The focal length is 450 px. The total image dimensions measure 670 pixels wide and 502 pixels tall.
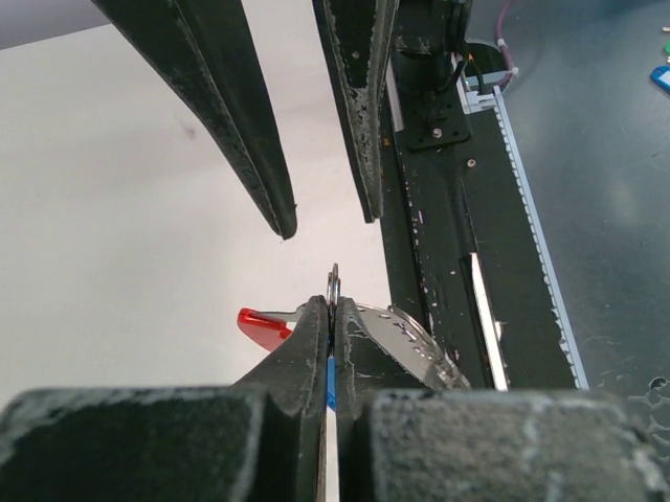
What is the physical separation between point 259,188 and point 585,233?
431 mm

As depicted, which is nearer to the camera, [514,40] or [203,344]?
[203,344]

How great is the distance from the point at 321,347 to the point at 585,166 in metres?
0.475

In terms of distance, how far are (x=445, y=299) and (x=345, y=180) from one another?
18.2 cm

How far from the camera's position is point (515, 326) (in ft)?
1.398

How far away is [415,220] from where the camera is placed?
1.598 feet

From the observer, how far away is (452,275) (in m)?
0.457

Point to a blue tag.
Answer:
[330, 384]

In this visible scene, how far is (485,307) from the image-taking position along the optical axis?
0.438 metres

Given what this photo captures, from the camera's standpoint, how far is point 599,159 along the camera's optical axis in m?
0.475

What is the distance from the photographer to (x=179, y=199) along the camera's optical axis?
56.3 cm

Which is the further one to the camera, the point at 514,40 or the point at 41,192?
the point at 41,192

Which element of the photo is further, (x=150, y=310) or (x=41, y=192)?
(x=41, y=192)

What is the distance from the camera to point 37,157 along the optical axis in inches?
25.04

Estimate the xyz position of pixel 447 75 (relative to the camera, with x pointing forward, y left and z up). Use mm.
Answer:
(522, -131, 204)

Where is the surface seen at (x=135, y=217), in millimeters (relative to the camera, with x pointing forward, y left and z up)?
(565, 251, 43)

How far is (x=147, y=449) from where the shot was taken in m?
0.031

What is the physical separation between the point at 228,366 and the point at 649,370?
1.304 feet
